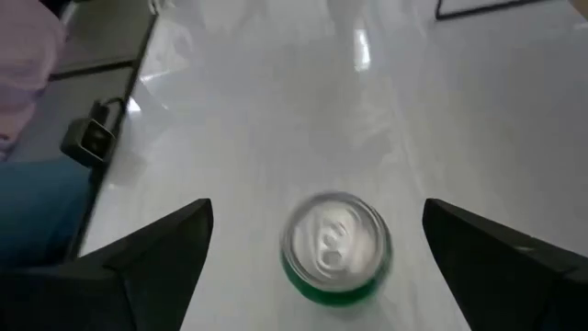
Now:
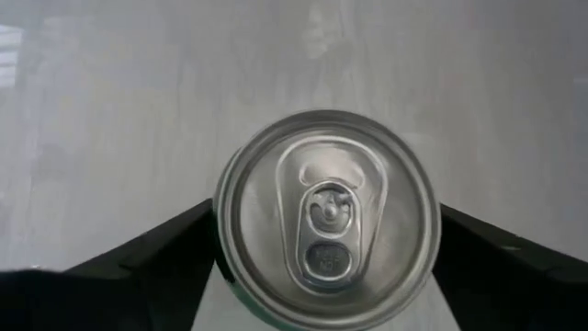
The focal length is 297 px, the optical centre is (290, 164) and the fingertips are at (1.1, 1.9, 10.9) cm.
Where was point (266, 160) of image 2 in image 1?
[306, 215]
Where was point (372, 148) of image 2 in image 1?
[356, 209]
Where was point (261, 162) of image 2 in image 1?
[304, 216]
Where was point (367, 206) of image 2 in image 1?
[351, 235]
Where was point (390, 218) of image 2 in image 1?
[362, 241]
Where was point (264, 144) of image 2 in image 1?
[305, 208]
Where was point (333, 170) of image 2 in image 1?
[337, 218]
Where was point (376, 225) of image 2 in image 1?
[354, 244]
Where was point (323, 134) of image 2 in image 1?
[333, 203]
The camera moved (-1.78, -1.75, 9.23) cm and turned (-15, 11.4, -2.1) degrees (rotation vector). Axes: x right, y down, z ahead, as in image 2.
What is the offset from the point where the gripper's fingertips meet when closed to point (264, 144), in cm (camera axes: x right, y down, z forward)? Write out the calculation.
In image 1: (305, 208)
Lens distortion: small, but the point shifts too little to triangulate reliably
Depth ≈ 9.6 cm
Right of the camera = (x - centre x) × depth / focal length = (264 - 290) × 9.6 / 297 = -0.8 cm
Down from the camera = (y - centre y) × depth / focal length = (144 - 164) × 9.6 / 297 = -0.6 cm
Offset = (right, down, depth) - fingertips = (-0.8, -0.6, 9.6) - (1.1, 1.9, 10.9) = (-1.9, -2.5, -1.3) cm
Would the fingertips close on that exact spot? no
